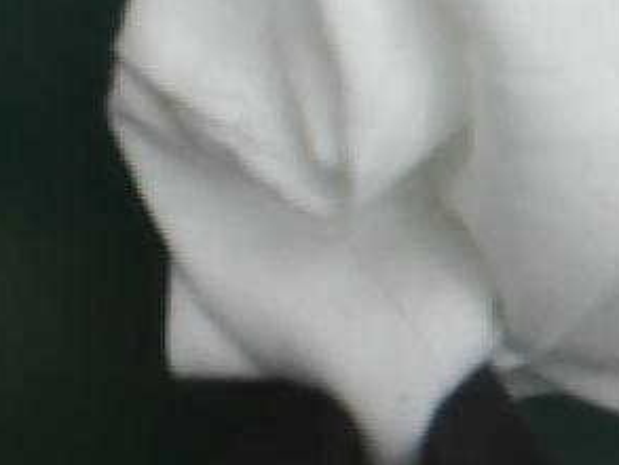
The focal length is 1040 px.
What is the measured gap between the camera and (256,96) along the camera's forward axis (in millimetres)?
91

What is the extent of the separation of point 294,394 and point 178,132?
26 millimetres

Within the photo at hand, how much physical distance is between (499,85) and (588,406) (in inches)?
2.19

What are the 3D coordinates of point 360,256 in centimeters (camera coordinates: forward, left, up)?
(9.8, -0.5, -0.2)

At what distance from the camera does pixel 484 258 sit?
0.319 feet

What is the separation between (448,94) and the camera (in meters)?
0.09

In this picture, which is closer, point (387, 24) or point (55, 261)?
point (387, 24)

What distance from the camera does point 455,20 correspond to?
86mm

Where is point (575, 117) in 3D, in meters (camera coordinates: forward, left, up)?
(0.084, -0.022, 0.009)

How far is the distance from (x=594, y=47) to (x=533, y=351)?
0.104 feet

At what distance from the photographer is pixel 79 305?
0.383ft

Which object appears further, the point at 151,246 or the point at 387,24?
the point at 151,246

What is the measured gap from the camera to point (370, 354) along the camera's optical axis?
0.316 ft

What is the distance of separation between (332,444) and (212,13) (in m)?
0.04

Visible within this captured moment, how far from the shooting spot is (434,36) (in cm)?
8.7

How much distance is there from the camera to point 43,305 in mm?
117

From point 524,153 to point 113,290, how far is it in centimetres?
5.1

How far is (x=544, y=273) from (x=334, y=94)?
0.02m

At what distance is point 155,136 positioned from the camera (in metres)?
0.10

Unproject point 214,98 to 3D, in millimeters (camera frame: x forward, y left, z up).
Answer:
(91, 8, 12)
